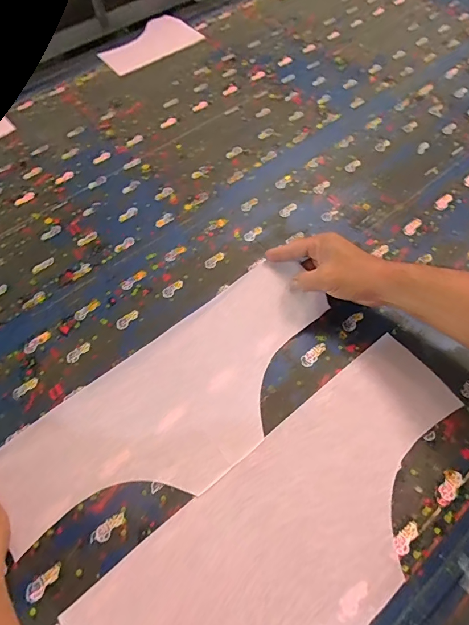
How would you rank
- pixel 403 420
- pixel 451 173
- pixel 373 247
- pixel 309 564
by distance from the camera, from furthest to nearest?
1. pixel 451 173
2. pixel 373 247
3. pixel 403 420
4. pixel 309 564

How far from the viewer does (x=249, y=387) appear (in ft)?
1.522

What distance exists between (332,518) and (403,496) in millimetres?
80

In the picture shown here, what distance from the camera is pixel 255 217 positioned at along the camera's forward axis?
596mm

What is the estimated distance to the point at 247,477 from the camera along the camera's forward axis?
40.4 centimetres

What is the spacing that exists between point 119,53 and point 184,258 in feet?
2.119

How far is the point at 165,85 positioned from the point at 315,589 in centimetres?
90.8

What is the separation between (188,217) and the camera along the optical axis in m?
0.607

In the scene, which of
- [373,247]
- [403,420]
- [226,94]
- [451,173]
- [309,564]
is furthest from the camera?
[226,94]

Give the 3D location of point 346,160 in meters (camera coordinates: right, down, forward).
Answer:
(0.196, -0.266, 0.650)

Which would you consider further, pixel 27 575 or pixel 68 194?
pixel 68 194

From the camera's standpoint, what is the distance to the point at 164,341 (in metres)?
0.489

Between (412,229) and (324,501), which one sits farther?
(412,229)

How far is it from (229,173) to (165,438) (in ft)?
1.480

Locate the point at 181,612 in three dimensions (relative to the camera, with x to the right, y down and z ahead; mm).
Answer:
(-50, 287, 355)

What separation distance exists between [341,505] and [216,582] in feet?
0.487

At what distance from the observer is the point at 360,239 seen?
56.4cm

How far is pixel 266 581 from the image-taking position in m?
0.363

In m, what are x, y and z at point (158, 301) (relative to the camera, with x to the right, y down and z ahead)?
(-0.108, -0.015, 0.528)

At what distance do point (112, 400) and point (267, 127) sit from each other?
56.6 cm

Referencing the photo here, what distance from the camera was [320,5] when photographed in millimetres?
902

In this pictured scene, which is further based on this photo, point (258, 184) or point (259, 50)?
point (259, 50)

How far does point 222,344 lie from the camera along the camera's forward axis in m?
0.485
